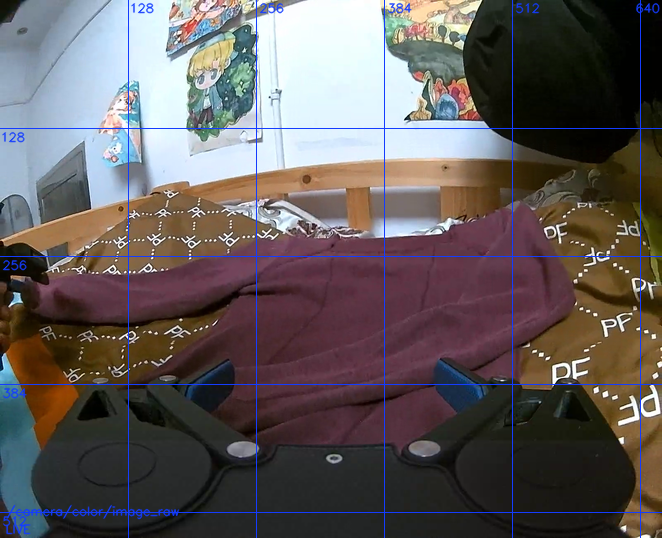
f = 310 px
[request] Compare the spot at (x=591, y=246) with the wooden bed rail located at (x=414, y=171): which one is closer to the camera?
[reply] the spot at (x=591, y=246)
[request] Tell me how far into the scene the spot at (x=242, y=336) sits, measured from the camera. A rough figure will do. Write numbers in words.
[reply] thirty-three centimetres
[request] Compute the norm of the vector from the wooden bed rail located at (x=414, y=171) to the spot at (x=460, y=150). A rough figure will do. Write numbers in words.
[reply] twelve centimetres
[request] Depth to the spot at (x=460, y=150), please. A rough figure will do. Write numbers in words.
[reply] fifty-six centimetres
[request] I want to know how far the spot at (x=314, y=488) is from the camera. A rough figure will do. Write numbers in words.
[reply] five centimetres
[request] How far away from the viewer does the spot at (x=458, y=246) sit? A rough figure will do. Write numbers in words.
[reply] thirty-six centimetres
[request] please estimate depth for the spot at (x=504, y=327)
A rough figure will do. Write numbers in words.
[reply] twenty-four centimetres
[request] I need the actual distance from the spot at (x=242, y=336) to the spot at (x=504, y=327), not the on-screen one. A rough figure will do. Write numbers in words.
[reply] twenty-seven centimetres
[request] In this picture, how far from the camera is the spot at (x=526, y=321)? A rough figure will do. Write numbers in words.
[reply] twenty-three centimetres
